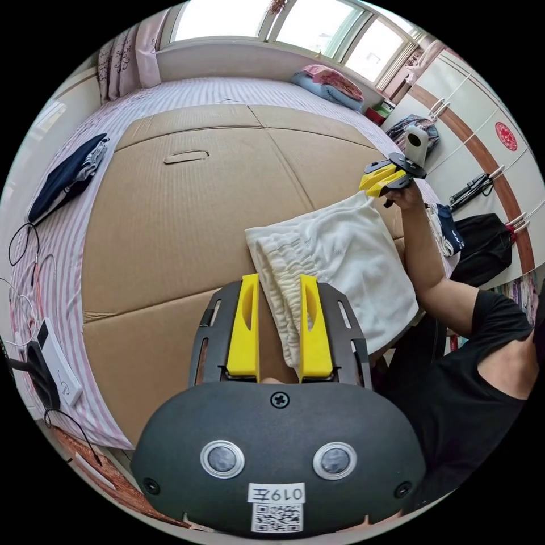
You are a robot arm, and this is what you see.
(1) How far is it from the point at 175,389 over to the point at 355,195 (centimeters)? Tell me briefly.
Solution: Approximately 73.1 cm.
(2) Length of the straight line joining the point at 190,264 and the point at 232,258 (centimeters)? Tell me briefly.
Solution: approx 8.8 cm
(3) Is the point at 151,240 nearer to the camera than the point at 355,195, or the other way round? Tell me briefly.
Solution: Closer: the point at 151,240
